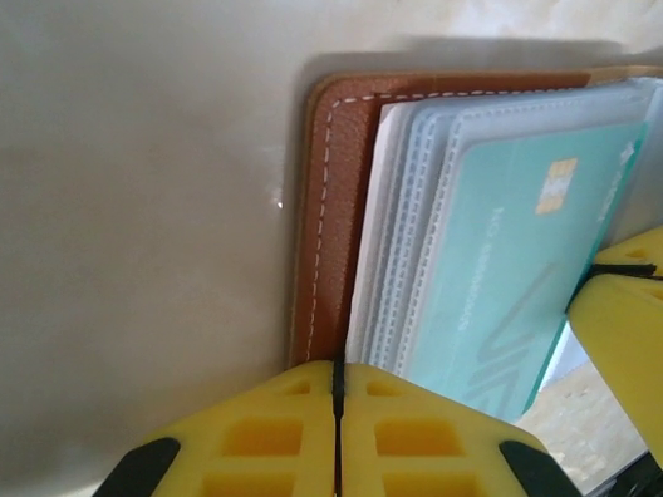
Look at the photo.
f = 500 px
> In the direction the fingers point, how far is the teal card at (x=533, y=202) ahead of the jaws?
0.6 in
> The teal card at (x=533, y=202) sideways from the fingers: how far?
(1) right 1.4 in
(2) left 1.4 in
(1) right 1.4 in
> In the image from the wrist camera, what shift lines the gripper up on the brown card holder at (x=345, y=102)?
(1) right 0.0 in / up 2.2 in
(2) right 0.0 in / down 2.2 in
(1) right 0.0 in / up 2.2 in
